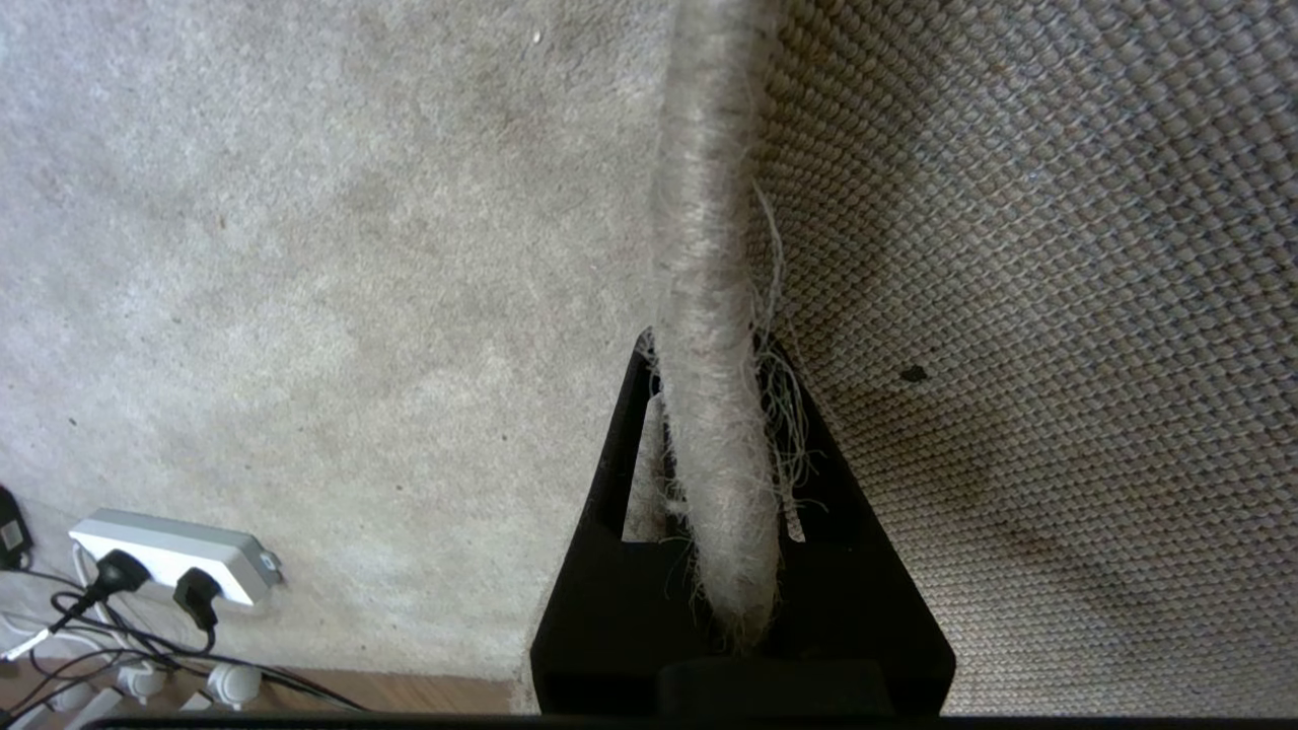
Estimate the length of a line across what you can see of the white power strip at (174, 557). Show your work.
True size ≈ 6.0 cm
Edge pixels: (167, 587), (184, 522)
Apparent size = √((184 − 167)² + (587 − 522)²) = 67 px
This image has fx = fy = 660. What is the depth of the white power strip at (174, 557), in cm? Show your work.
Depth = focal length × true size ÷ apparent size = 660 × 6.0 ÷ 67 = 59.1 cm
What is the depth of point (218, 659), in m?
0.742
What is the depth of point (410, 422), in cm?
39.3
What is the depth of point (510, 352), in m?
0.335
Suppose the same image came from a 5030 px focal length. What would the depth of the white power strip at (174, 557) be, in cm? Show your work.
Depth = focal length × true size ÷ apparent size = 5030 × 6.0 ÷ 67 = 450.4 cm
